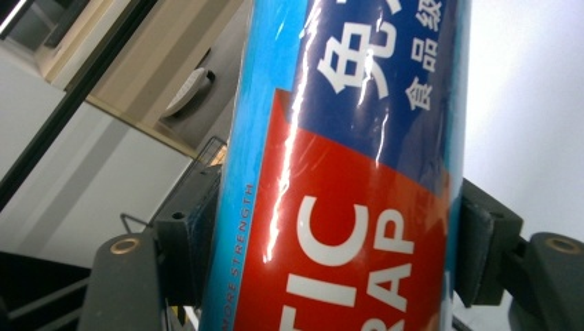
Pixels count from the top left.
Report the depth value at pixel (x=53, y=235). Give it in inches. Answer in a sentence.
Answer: From the viewpoint of this photo, pixel (x=53, y=235) is 43.8 in away.
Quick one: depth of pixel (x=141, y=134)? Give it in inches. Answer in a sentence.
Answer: Pixel (x=141, y=134) appears at a camera distance of 47.3 in.
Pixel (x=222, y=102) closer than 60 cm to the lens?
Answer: No
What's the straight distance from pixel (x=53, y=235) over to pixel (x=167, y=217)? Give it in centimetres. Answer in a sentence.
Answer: Pixel (x=167, y=217) lies at a distance from pixel (x=53, y=235) of about 137.9 cm.
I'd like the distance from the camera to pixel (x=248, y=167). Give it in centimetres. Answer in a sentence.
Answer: Seen from the camera, pixel (x=248, y=167) lies at a depth of 6.5 cm.
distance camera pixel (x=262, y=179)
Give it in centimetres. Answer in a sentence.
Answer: Along the camera's viewing axis, pixel (x=262, y=179) is 6.3 cm out.
